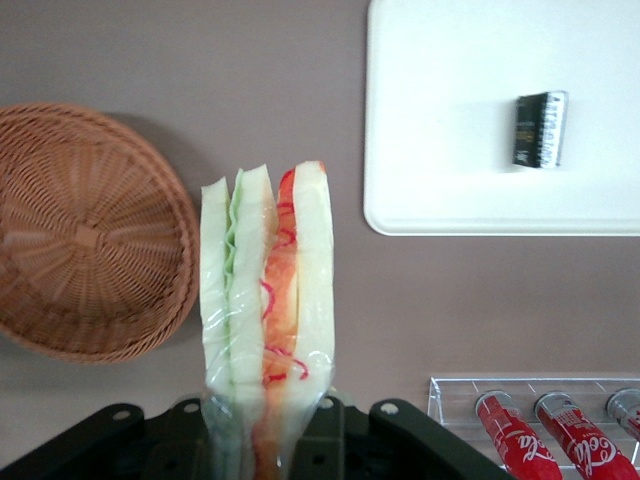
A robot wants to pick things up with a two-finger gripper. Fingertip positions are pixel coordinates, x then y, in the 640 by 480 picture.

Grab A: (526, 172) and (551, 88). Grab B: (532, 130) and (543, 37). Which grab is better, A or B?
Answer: A

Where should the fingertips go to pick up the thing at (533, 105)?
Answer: [[526, 172], [539, 88]]

